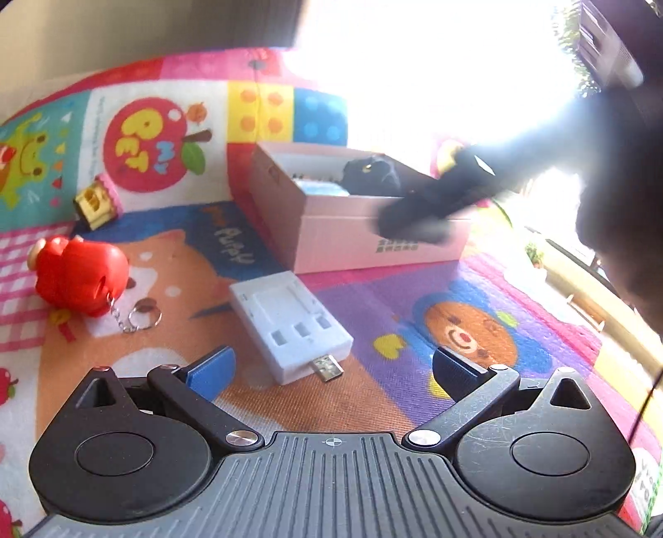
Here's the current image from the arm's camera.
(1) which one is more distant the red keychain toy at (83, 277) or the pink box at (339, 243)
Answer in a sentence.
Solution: My answer is the pink box.
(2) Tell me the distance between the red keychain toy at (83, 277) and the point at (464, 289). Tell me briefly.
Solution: Estimated: 309mm.
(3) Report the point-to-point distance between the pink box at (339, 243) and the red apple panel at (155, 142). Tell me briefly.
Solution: Around 270mm.
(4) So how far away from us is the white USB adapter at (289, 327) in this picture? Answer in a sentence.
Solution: That's 174mm.
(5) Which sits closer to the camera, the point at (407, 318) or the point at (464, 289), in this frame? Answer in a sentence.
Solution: The point at (407, 318) is nearer.
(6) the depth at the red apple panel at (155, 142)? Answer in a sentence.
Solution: I'd say 312mm.
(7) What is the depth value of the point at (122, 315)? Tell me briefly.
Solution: Roughly 171mm from the viewpoint.
